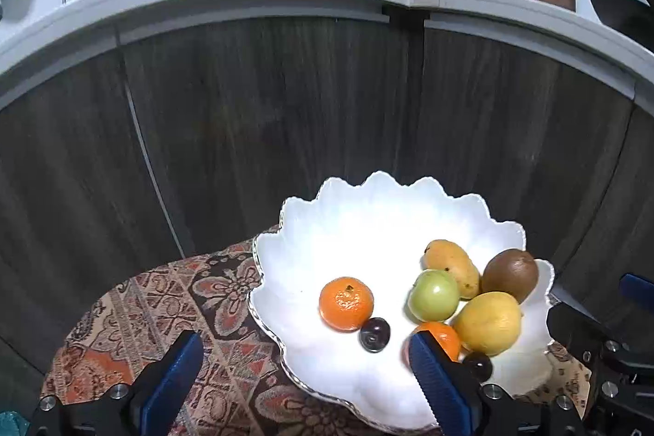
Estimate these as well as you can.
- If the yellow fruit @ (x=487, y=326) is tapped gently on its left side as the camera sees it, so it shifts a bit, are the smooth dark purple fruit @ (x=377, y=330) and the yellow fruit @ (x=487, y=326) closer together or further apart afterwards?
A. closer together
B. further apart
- B.
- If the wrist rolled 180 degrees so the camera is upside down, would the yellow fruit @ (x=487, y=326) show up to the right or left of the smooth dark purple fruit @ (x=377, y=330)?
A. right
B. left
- B.
